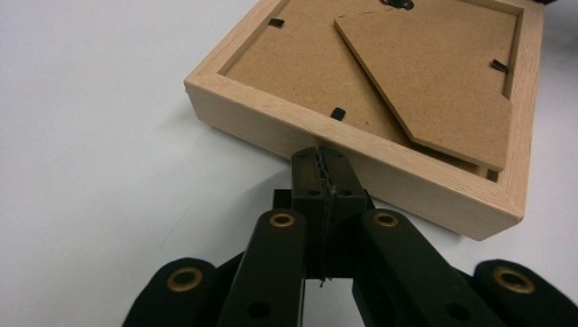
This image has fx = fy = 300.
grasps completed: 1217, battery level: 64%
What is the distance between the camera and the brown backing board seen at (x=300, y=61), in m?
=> 0.122
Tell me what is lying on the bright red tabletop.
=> The tabletop is white; a wooden picture frame lies on it.
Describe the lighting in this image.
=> The lighting is soft and a bit dim, with faint shadows beside the frame.
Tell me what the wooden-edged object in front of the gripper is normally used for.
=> Displaying a photo or picture
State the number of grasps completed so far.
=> So far, 1217 grasps have been completed.
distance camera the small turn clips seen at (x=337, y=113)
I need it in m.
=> 0.106
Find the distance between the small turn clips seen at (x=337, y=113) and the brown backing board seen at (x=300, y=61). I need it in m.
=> 0.031
